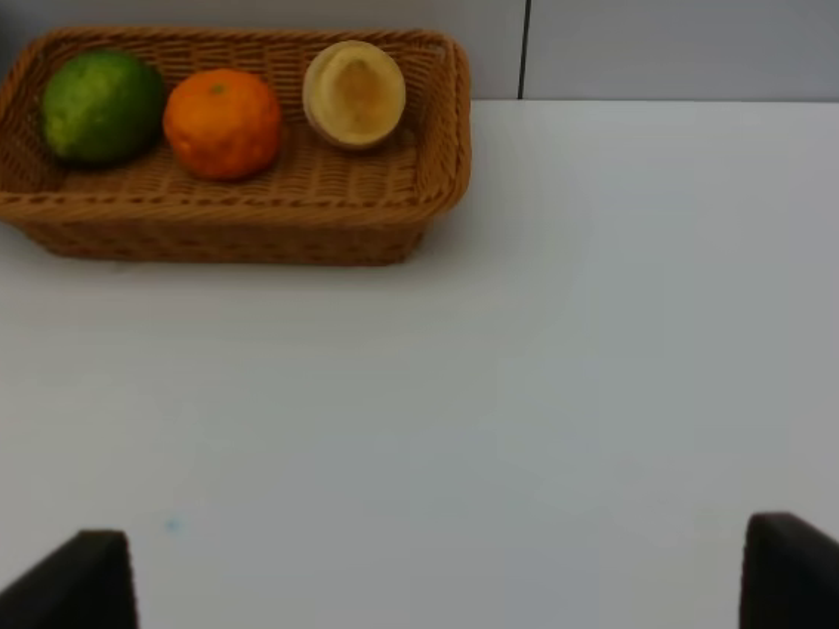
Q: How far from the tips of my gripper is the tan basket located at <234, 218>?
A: about 44 centimetres
